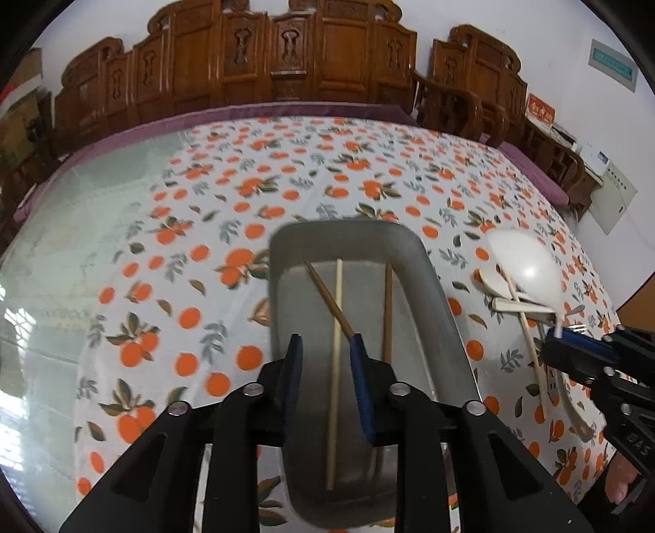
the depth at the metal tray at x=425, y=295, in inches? It's about 7.6 inches away.
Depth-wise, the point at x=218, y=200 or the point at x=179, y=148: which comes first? Looks like the point at x=218, y=200.
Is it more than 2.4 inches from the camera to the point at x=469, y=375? yes
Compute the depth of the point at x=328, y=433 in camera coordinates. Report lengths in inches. 6.0 inches from the camera.
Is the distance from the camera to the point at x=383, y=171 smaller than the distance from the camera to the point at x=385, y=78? yes
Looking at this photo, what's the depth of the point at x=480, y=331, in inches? About 8.3 inches.
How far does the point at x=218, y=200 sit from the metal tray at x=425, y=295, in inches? I get 10.4 inches.
